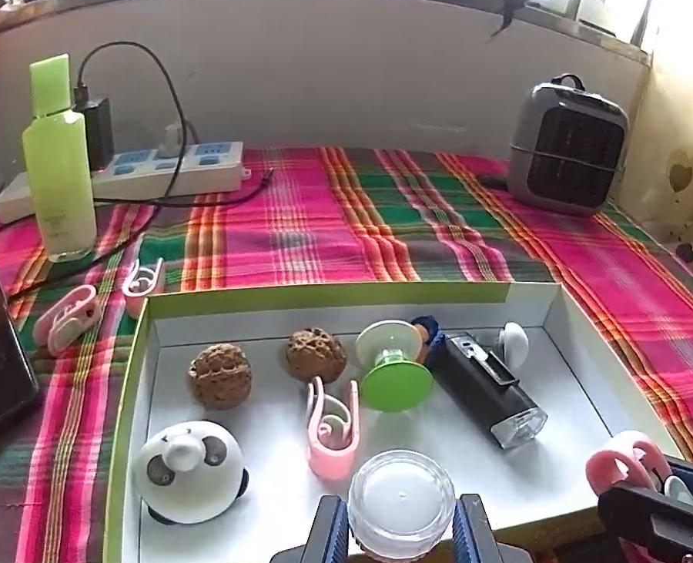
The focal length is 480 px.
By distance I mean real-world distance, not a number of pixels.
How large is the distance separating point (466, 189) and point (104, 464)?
1.352ft

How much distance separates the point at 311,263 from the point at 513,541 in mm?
227

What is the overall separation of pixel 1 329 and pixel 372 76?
0.503m

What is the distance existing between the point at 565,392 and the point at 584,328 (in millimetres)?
39

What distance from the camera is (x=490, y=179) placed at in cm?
51.0

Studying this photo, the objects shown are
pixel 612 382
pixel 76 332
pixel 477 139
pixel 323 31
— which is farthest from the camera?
pixel 477 139

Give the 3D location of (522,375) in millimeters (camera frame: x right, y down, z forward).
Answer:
(98, 50, 248)

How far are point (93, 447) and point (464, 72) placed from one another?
60.2 cm

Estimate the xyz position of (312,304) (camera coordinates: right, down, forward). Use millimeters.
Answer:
(-18, 12, 250)

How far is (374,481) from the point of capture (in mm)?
109

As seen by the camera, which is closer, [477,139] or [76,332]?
[76,332]

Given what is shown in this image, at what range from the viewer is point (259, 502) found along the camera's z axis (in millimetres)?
176

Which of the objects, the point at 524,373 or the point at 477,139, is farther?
the point at 477,139

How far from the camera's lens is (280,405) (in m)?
0.219

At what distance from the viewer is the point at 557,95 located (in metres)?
0.401

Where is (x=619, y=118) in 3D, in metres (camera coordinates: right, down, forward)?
(0.261, -0.178, 0.402)

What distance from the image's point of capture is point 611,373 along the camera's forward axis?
22.0 cm

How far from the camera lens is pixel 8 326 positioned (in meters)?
0.239

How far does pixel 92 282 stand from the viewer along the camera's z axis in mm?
299

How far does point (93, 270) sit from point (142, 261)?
0.038 m

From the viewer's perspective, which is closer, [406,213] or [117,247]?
[117,247]

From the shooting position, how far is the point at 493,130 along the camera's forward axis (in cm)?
64.3

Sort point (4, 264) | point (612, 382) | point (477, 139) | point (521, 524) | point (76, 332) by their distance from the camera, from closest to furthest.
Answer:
point (521, 524), point (612, 382), point (76, 332), point (4, 264), point (477, 139)
